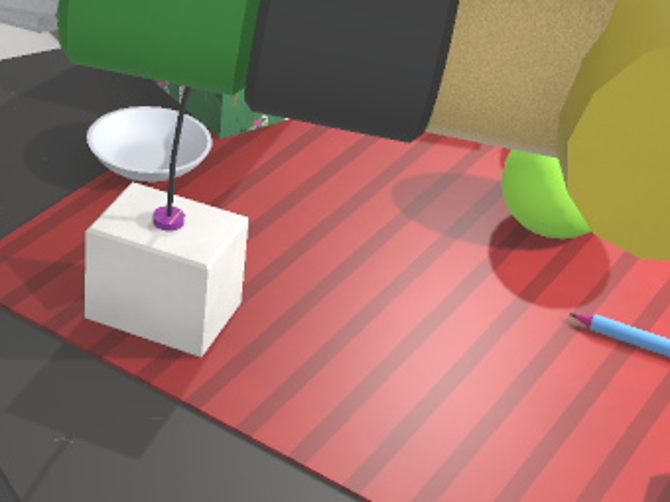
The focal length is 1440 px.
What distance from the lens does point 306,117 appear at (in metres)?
0.427

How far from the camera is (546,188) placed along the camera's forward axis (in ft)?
3.100

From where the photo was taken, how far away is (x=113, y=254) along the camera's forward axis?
0.826 meters

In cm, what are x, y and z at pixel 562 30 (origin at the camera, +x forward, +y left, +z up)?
(40.9, -6.4, 6.2)

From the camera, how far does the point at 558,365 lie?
879 millimetres

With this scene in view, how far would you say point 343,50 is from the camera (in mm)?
404

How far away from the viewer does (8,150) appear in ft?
3.306

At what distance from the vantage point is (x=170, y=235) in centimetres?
82.7

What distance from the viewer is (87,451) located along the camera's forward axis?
77.7cm

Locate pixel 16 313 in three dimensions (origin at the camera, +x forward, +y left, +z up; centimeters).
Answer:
(86.3, 19.3, -3.8)

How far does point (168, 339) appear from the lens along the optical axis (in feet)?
2.776
